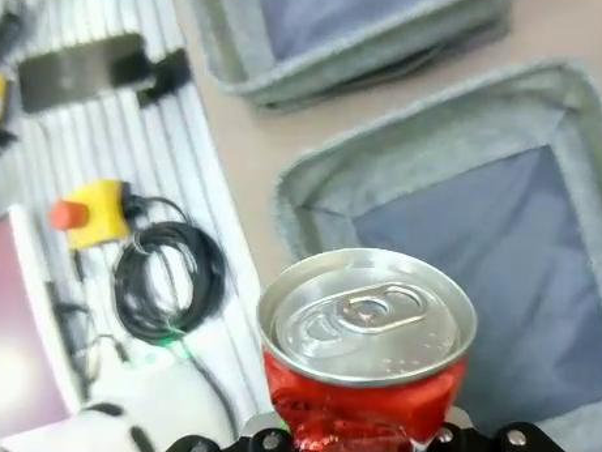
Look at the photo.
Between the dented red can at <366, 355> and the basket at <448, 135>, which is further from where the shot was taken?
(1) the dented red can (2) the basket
(2)
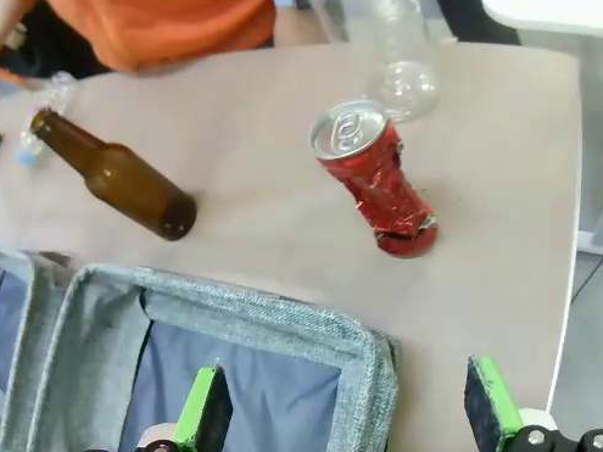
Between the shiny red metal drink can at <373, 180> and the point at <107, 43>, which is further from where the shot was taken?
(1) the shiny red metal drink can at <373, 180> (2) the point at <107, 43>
(2)
